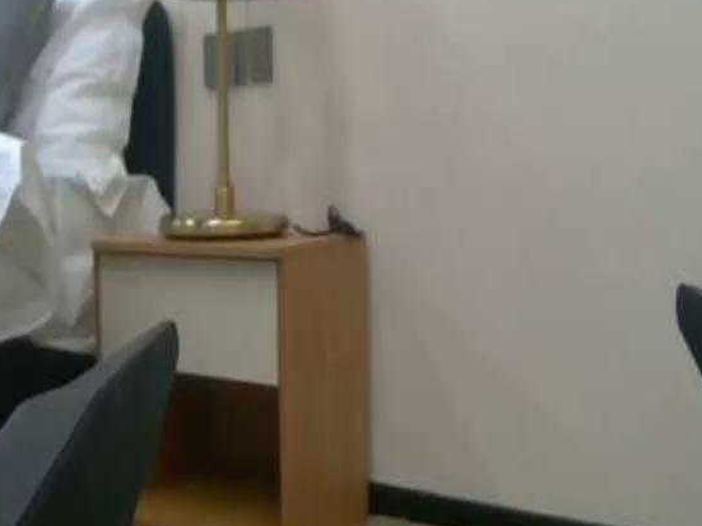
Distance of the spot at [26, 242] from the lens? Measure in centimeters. That's 95 cm.
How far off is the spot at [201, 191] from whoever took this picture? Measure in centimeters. About 142 cm from the camera.
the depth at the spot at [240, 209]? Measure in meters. The camera is 1.38 m from the spot at [240, 209].
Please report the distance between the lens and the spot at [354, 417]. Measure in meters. Roughly 1.20 m from the viewpoint.
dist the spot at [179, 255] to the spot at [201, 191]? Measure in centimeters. Roughly 41 cm.
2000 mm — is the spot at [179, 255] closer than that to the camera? yep
